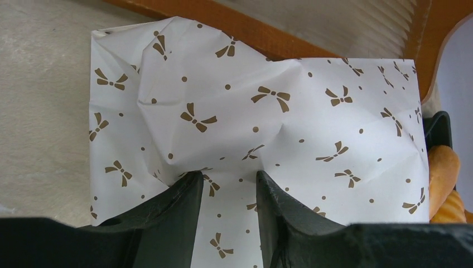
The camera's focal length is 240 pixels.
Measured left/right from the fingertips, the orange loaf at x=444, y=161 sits 332 millimetres right.
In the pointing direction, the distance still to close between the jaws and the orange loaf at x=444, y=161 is 141 millimetres.
